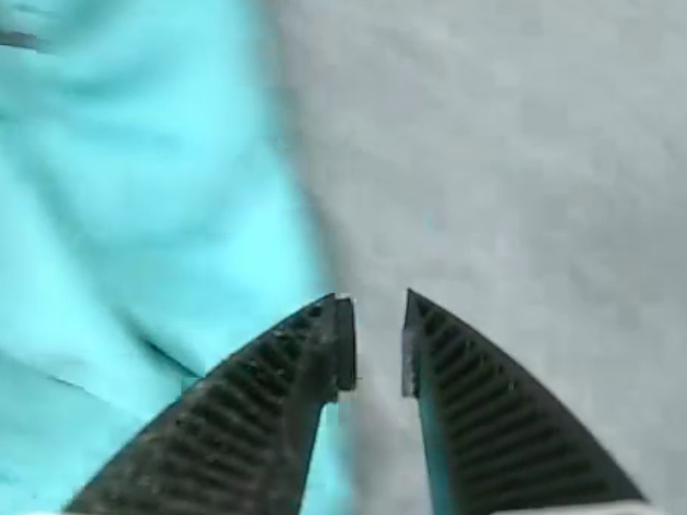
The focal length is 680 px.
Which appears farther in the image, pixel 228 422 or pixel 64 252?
pixel 64 252

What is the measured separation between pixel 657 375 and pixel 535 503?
0.610 ft

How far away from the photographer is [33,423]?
25.1 centimetres

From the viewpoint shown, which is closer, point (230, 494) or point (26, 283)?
point (230, 494)

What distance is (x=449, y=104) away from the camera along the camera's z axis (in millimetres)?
229

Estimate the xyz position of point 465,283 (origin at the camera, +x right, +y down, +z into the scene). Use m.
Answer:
(0.043, 0.009, 0.240)

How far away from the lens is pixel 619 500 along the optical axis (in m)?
0.08

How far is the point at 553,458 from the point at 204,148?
171 mm

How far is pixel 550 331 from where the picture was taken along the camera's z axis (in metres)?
0.24

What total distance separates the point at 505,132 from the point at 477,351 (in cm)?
13.2

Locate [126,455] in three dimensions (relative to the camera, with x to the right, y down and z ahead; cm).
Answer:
(-2.9, 2.6, 9.5)

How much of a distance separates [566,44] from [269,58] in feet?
0.33

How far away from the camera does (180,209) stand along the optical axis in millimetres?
236

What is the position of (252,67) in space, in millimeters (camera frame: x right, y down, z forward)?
(-30, -63, 227)

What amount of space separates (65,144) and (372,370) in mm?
129

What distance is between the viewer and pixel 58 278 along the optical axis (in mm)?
241

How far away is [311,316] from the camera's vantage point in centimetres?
13.0

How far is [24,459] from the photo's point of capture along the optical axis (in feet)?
0.83

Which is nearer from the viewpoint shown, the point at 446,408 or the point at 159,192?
the point at 446,408

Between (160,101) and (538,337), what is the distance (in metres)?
0.15

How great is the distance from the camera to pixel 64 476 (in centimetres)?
25.5
